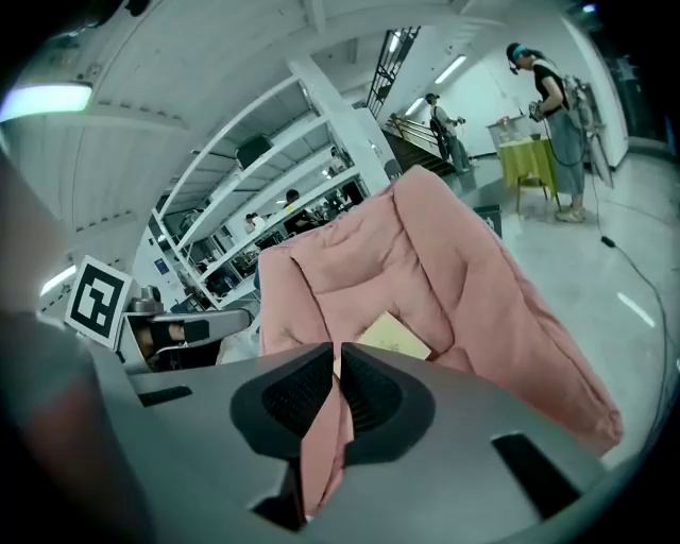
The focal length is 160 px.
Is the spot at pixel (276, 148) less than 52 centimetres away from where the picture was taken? no
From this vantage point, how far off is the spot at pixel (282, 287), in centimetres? Approximately 47.8 centimetres.
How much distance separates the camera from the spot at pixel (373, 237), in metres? It's about 0.443 metres away.
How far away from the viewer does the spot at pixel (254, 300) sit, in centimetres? About 223.1 centimetres from the camera.
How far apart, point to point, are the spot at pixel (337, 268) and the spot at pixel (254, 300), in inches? Estimated: 87.1 inches.
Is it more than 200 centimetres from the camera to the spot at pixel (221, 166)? no
